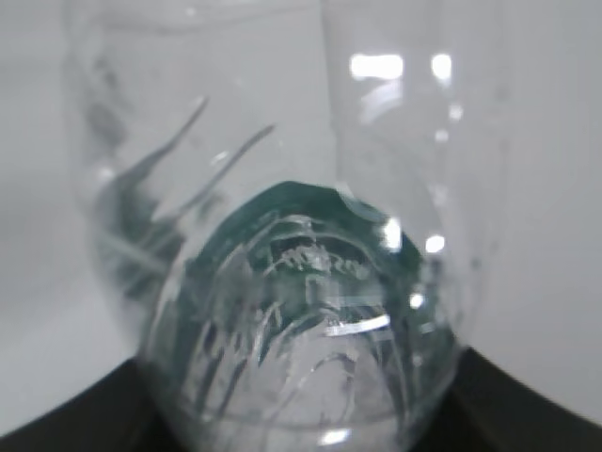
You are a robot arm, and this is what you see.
Please tell me the depth of the spot at <5, 42> as seen from the camera. In meters, please. Format: JSON
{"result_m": 0.256}
What's the range from the camera to the spot at <30, 164> (meters)? Format: JSON
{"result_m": 0.270}
Measure how far the spot at <30, 164> and the spot at <49, 287> are from each other. In meters, please. Format: JSON
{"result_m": 0.076}
distance the spot at <62, 227> and the spot at <5, 42>
In meters, please. Format: JSON
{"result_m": 0.109}
I want to know how far the spot at <58, 203> is from the camera. In meters, please. Format: JSON
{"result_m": 0.286}
